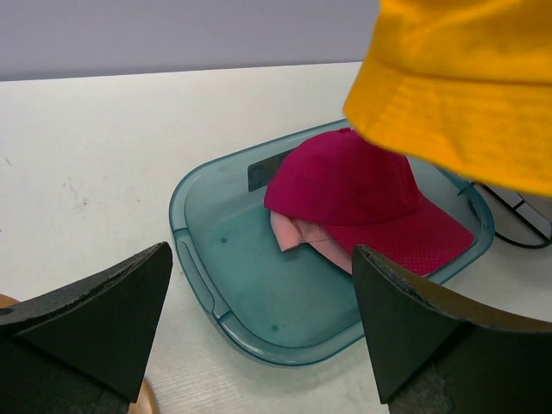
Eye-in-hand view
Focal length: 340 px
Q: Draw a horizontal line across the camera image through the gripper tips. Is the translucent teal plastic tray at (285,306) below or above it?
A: below
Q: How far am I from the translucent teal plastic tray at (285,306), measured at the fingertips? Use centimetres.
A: 26.3 centimetres
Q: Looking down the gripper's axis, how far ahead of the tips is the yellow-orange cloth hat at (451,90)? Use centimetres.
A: 9.3 centimetres
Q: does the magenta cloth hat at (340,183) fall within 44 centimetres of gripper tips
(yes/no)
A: yes
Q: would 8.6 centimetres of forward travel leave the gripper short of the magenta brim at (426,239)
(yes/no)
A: yes
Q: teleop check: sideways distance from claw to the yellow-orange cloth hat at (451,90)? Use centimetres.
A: 10.4 centimetres to the right
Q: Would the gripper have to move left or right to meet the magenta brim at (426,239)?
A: right
